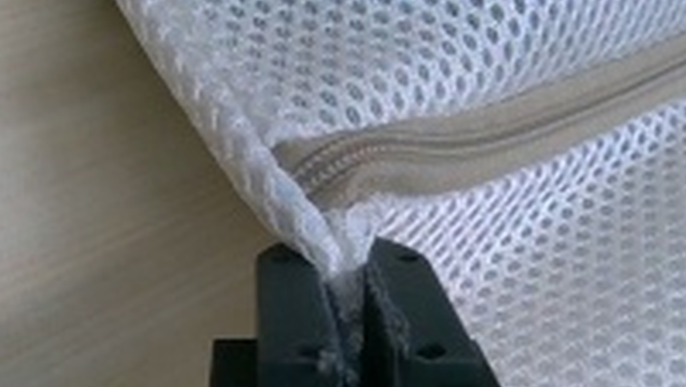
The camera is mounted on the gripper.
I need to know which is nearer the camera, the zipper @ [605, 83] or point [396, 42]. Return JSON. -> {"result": "point [396, 42]"}
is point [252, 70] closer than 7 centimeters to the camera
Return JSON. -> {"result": false}
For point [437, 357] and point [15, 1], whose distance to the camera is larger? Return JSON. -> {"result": "point [15, 1]"}
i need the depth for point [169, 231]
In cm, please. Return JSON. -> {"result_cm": 14.9}
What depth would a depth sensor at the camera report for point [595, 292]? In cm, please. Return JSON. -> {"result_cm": 15.9}
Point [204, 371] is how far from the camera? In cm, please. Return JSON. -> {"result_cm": 14.0}
